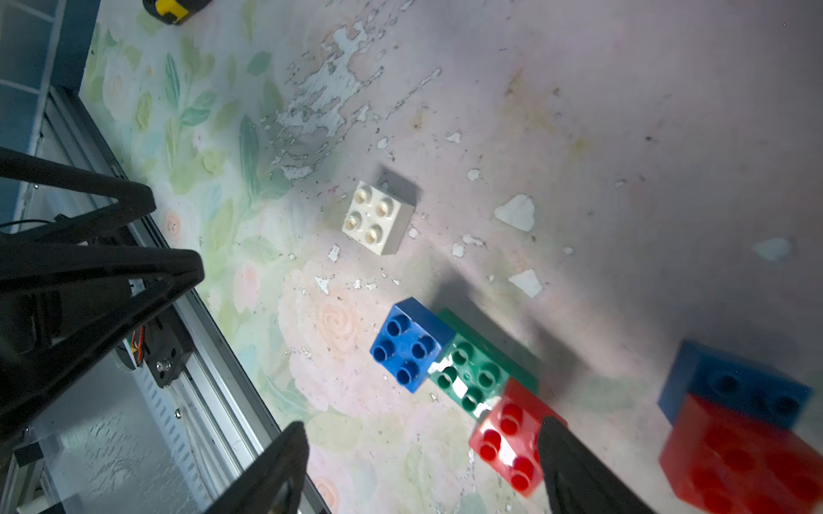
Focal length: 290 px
<question>Along the tool's pointing axis, how far past the tip is the longer green brick near (476, 374)? Reply in plain English.</question>
<answer>Roughly 4.7 cm ahead of the tips.</answer>
<question>In gripper-forward terms, how far away is the blue brick near (408, 343) from the tips? Reply in plain English.</question>
<answer>It's 5.1 cm.</answer>
<question>Is 3 cm more than the distance from the fingertips to the red brick near (508, 445)? (Y/N)</question>
<answer>N</answer>
<question>Is the blue brick near (408, 343) left or right of the gripper, and by how much? Reply in plain English.</question>
<answer>Something like 0.3 cm to the left.</answer>
<question>Left or right: where is the longer green brick near (476, 374) relative to the jaws? Reply in plain English.</question>
<answer>Right for the longer green brick near (476, 374).</answer>
